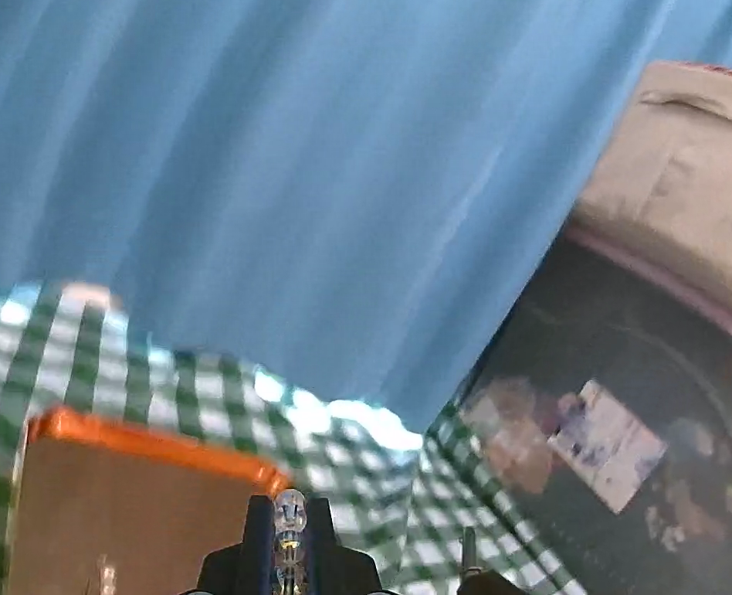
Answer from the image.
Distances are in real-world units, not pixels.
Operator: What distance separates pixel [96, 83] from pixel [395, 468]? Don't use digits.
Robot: Five hundred seventy-nine millimetres
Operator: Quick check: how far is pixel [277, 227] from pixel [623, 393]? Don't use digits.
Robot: Four hundred eighty-five millimetres
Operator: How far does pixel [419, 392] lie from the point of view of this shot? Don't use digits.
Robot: Six hundred eighty-three millimetres
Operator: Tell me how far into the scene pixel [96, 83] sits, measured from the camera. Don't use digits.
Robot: Three hundred eighty-three millimetres
